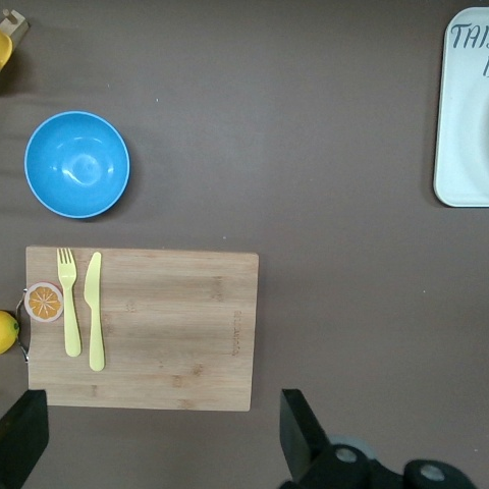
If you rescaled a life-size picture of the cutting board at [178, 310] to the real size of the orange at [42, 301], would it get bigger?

no

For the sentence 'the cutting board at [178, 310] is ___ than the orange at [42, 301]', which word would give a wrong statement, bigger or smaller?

smaller

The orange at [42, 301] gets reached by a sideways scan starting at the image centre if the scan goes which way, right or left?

left

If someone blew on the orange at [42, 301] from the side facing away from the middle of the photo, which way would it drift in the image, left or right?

right

